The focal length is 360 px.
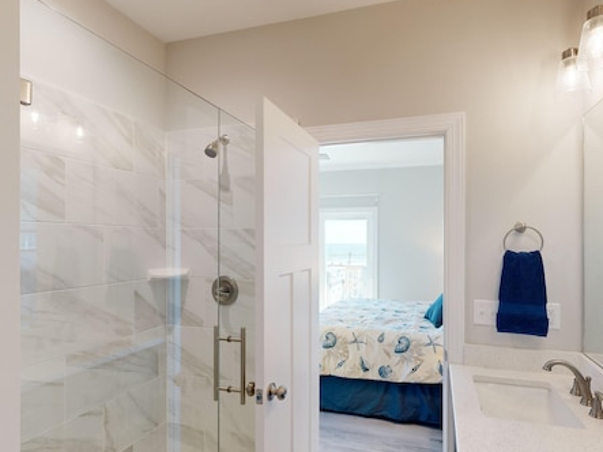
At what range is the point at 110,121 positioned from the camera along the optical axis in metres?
1.91

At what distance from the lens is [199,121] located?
208cm

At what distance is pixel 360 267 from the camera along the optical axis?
5.56 meters

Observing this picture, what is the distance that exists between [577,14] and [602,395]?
158 cm

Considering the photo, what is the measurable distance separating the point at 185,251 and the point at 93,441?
100cm

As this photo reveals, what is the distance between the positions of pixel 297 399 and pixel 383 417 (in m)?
1.69

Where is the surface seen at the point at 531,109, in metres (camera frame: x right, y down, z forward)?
(1.05, -0.53, 1.55)

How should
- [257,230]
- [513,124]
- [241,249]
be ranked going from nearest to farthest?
[257,230] → [513,124] → [241,249]

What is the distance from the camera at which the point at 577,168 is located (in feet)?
4.87

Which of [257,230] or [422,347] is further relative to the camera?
[422,347]

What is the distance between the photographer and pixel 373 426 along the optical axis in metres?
2.78

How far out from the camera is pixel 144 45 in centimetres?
221

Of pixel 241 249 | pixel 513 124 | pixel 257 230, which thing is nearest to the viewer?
pixel 257 230

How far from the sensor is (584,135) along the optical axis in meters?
1.47

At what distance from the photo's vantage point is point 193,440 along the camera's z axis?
2068 millimetres

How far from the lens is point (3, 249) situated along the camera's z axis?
57 cm

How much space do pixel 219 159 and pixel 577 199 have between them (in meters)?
1.77

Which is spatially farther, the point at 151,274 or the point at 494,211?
the point at 151,274

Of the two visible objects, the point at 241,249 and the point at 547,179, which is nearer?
the point at 547,179

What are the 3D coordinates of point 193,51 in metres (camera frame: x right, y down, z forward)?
(-0.62, -1.03, 2.25)

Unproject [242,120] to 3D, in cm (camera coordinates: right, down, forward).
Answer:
(-32, -59, 209)

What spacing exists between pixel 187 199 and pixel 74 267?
25.1 inches

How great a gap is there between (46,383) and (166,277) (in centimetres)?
70
